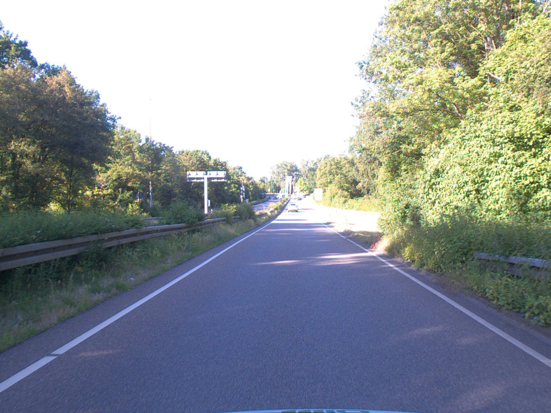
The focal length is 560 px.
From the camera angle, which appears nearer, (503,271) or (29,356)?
(29,356)

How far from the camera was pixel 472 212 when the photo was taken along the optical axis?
50.3 ft

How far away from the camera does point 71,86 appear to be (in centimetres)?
3708

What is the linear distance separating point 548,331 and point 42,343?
6050 mm

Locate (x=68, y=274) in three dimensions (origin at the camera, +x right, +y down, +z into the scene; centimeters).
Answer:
(-363, 114, 990)

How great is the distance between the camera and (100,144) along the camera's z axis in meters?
35.6

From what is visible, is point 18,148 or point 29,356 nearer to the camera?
point 29,356

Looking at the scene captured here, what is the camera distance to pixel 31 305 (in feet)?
25.9

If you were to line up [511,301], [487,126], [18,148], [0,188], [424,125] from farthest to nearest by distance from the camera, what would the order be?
[0,188] > [18,148] > [424,125] > [487,126] > [511,301]

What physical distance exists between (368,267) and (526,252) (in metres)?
6.38

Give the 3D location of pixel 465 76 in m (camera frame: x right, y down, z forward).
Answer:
(7.41, -4.83, 21.40)

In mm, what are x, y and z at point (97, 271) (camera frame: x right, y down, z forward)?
(-3655, 1262, 11571)

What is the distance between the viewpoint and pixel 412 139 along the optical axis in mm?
29349

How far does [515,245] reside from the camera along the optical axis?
30.7ft

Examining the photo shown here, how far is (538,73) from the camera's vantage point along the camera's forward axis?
1221 centimetres

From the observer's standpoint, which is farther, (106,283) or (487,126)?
(487,126)

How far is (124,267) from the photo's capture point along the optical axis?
1236 centimetres

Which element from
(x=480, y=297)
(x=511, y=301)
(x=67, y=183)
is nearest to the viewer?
(x=511, y=301)

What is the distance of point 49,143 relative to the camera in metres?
32.6

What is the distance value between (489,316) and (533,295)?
0.81 meters

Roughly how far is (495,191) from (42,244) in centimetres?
1096

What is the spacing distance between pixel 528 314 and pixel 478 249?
3.64 m

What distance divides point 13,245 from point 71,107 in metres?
26.7
